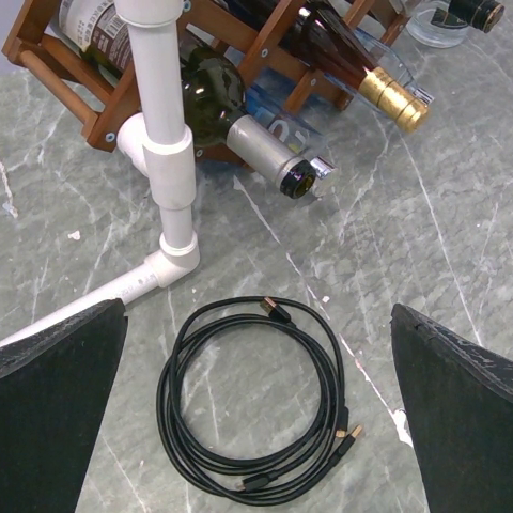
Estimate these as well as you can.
If the gold cap located at (382,91) were shoved to the left across the picture, would it head toward the middle or the edge?
the middle

If you were moving the gold cap located at (382,91) instead, would you move it left or right, as the camera sees it, to put it dead centre?
left

Pushed sideways the short way to the frame's border, which border does the wine rack located at (35,50) hit, left or right?
left

